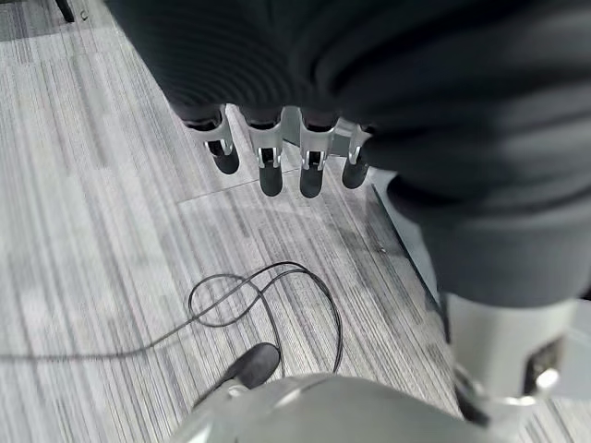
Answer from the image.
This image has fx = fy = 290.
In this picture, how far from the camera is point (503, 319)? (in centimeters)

8.9cm from the camera.

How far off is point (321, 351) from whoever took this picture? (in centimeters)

The depth is 57.5cm.

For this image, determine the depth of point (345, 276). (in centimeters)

Roughly 63.8cm.

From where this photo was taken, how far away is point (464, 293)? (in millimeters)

Its depth is about 91mm.

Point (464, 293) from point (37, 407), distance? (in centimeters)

Around 62.8cm, point to point.

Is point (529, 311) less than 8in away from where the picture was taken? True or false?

true

